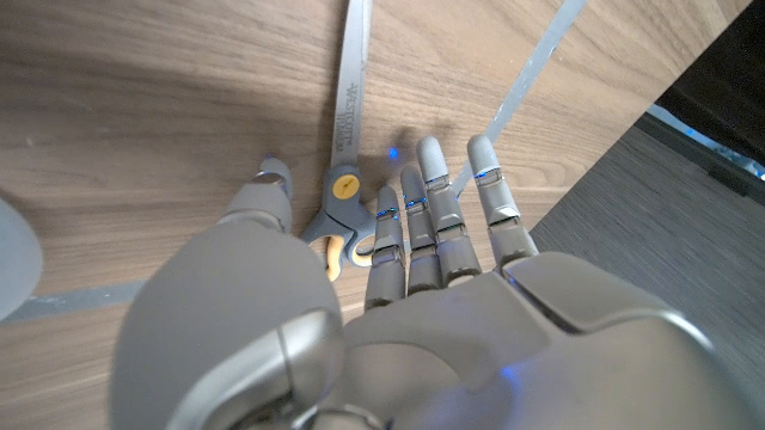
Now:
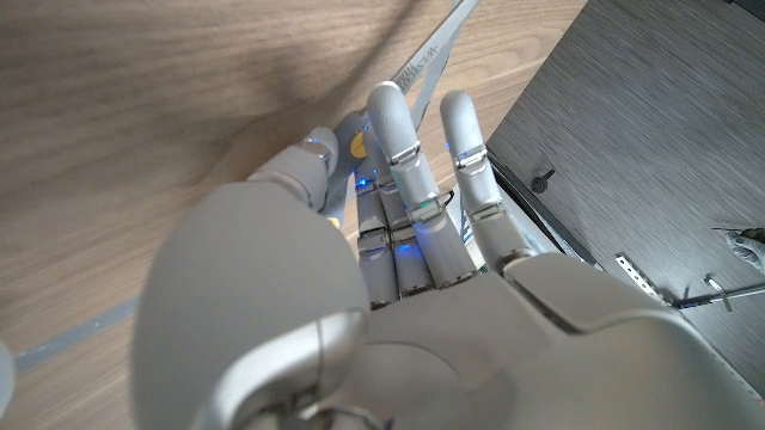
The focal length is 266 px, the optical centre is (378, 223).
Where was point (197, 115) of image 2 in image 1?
[283, 127]
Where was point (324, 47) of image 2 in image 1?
[391, 110]
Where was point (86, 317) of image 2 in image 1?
[103, 283]
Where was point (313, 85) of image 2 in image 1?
[374, 137]
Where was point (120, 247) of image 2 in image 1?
[170, 220]
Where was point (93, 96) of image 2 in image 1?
[223, 85]
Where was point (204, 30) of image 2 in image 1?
[315, 67]
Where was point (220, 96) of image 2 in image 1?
[305, 118]
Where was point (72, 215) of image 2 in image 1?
[155, 172]
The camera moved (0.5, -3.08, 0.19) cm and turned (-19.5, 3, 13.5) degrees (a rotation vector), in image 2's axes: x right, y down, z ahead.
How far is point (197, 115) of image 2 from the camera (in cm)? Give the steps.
In image 1: (283, 127)
Lens distortion: small, but non-square pixels can throw off triangulation
Depth ≈ 10.3 cm
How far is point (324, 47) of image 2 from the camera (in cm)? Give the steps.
In image 1: (391, 110)
Lens distortion: small, but non-square pixels can throw off triangulation
Depth ≈ 11.7 cm
